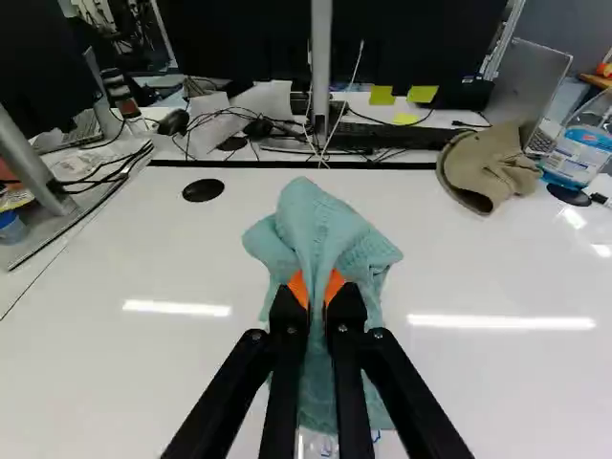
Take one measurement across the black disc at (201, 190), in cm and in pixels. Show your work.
Actual size ≈ 8.3 cm
Opposite edges: (183, 194), (224, 186)
Size in the image = √((224 − 183)² + (194 − 186)²) = 42 px
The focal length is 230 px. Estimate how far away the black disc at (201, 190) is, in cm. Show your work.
Depth = focal length × actual size ÷ size in the image = 230 × 8.3 ÷ 42 = 45.5 cm
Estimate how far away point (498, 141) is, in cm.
55.3
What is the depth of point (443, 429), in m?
0.081
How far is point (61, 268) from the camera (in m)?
0.337
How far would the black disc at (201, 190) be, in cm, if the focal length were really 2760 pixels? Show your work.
Depth = focal length × actual size ÷ size in the image = 2760 × 8.3 ÷ 42 = 545.4 cm
